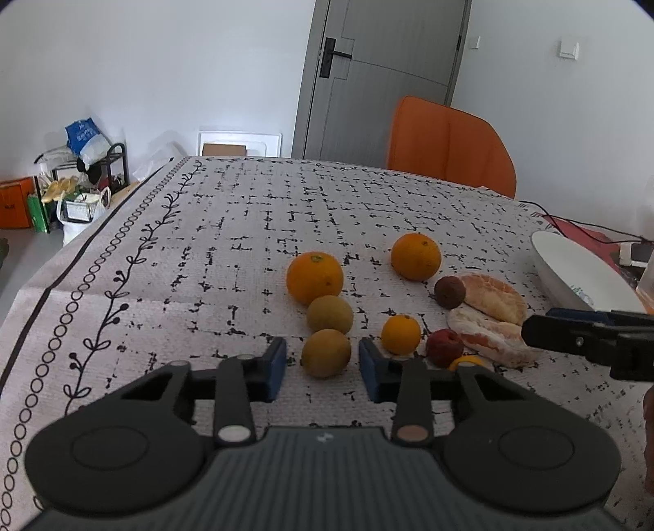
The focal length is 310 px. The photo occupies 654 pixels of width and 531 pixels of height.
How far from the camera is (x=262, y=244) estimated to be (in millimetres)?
247

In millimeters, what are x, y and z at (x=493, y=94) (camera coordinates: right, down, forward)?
(838, -884, 1146)

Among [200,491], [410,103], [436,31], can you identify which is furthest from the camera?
[436,31]

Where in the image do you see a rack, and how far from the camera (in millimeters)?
(122,165), 1404 millimeters

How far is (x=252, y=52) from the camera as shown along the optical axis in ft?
4.05

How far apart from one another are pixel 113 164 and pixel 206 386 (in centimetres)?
184.1

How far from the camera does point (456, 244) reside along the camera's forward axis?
12.33 inches

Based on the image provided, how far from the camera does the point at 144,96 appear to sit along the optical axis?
1.25 metres

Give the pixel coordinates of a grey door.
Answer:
(379, 77)

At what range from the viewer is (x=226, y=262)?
0.22 meters

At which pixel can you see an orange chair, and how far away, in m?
(449, 147), 0.779 m

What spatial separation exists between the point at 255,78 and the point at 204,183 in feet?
4.43

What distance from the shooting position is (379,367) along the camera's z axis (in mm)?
102

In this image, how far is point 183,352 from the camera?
0.15 m

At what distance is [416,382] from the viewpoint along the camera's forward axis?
8.3cm

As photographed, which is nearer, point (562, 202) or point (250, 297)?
point (250, 297)

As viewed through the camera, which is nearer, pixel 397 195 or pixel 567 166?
pixel 397 195

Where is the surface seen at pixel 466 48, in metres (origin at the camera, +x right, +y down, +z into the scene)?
(0.822, -1.307, 1.267)

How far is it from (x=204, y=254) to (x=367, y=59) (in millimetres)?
1614

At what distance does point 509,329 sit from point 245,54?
166.4 centimetres

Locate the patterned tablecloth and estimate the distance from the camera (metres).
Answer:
(204, 261), 0.218 metres
